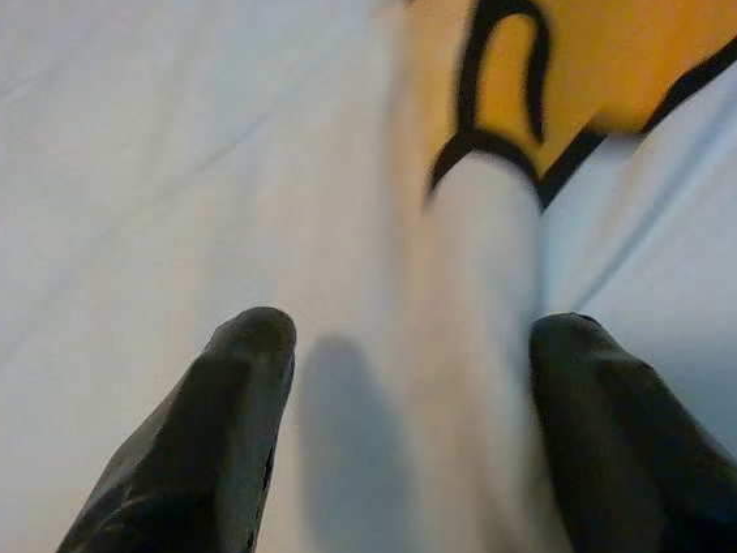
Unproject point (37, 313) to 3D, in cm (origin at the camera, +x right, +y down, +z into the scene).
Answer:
(-8.9, 1.0, 14.2)

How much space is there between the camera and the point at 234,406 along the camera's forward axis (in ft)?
0.230

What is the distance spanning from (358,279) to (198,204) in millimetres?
54

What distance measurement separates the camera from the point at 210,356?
0.086 metres

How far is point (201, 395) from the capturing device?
0.072 m

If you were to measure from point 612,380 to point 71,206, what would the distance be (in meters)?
0.152

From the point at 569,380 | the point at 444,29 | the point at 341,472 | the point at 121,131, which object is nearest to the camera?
the point at 569,380

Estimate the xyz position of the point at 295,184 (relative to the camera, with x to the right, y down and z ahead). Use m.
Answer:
(-0.018, -0.023, 0.135)

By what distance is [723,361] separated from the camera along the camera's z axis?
0.092 meters

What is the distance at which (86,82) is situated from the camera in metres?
0.181

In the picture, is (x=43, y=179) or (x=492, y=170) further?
(x=43, y=179)

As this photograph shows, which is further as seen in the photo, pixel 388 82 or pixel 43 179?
pixel 43 179

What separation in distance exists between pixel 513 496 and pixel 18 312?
136 mm

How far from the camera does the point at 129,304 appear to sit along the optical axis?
135mm

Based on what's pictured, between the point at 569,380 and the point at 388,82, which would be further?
the point at 388,82

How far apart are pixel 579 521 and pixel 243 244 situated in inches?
3.73

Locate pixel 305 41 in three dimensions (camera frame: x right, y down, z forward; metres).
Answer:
(-0.018, -0.068, 0.155)

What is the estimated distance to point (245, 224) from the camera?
13.5cm

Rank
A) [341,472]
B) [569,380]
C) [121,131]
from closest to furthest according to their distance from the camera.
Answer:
[569,380] < [341,472] < [121,131]

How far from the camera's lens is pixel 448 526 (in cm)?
8.8

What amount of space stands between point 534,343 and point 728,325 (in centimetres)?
3.5

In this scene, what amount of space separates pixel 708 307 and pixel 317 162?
0.299 feet

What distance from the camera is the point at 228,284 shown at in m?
0.130
